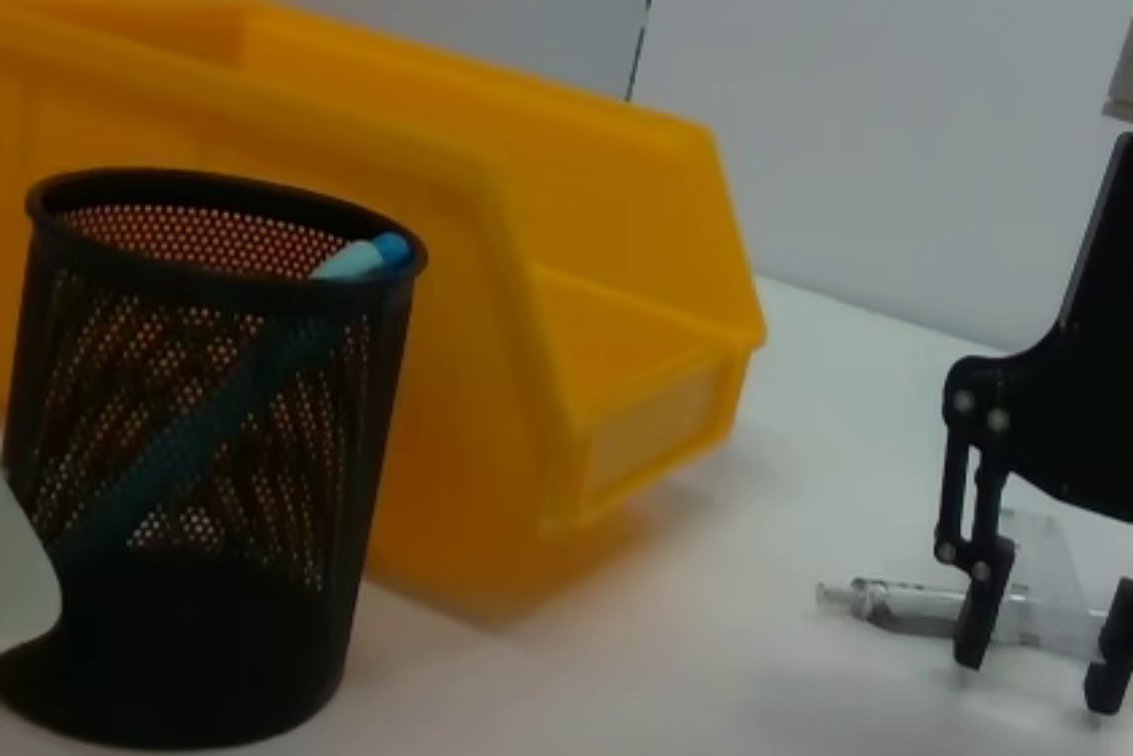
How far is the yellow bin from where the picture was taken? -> 53.2 cm
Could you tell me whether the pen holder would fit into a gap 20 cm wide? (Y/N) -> Y
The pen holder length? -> 12.9 cm
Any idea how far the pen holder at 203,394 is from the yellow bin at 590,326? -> 22.0 cm
